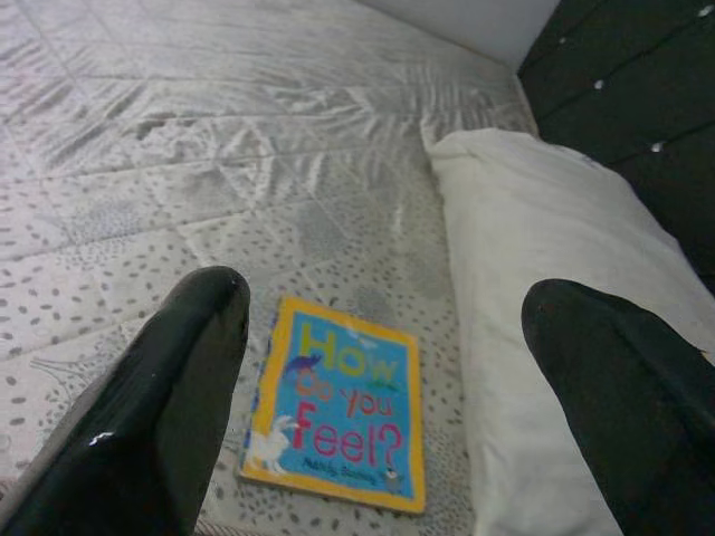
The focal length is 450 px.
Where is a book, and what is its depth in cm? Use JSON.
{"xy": [336, 419], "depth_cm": 41.6}
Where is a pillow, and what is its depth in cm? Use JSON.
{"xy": [534, 212], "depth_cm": 54.6}
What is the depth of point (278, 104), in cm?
75.7
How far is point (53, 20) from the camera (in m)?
0.671
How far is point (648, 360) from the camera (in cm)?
6.8
